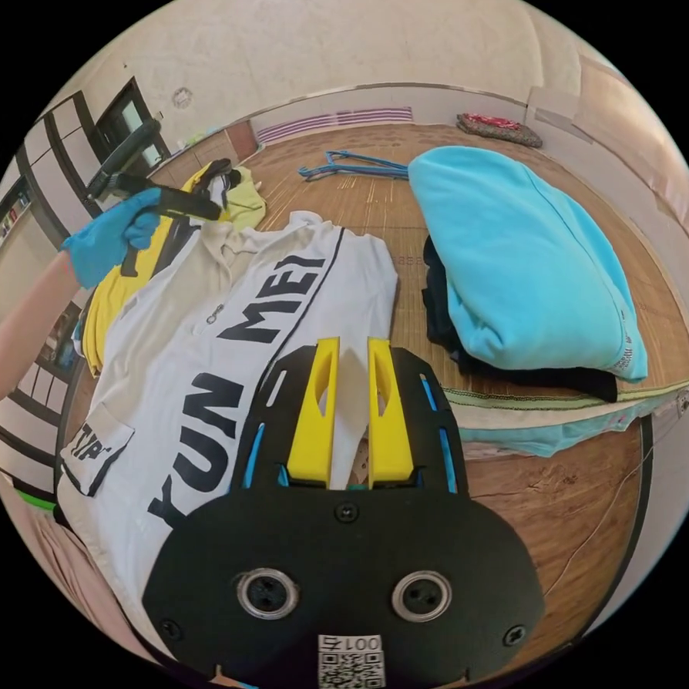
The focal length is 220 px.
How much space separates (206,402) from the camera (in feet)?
0.62

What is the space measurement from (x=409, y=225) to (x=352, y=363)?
0.973 ft

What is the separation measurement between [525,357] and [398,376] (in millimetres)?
85

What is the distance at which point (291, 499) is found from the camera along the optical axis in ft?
0.15

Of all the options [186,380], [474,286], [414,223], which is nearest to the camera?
[474,286]

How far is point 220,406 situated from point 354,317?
163 millimetres

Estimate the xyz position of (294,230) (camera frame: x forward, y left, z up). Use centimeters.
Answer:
(30.4, 7.7, 17.6)

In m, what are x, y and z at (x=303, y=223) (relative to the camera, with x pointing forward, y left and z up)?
(0.325, 0.069, 0.203)

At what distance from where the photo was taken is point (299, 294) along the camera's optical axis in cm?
25.6

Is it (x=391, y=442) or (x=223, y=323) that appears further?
(x=223, y=323)

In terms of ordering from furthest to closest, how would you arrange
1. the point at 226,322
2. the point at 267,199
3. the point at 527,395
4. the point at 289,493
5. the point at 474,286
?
the point at 267,199 > the point at 226,322 > the point at 527,395 > the point at 474,286 > the point at 289,493

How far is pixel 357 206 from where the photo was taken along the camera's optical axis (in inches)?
16.12

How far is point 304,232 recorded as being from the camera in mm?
311

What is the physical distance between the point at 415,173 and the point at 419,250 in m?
0.12

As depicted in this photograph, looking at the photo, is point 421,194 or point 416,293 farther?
point 416,293

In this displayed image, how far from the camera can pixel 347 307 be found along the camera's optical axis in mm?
232

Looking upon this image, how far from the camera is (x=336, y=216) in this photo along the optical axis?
399 mm

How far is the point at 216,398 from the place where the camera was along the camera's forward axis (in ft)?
0.62

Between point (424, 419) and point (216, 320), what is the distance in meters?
0.29

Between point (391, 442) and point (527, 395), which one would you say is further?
point (527, 395)

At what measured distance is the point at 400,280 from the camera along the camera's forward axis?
27.9cm

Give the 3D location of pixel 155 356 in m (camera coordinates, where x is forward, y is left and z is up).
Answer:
(0.252, 0.285, -0.019)

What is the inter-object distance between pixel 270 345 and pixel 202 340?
120 millimetres
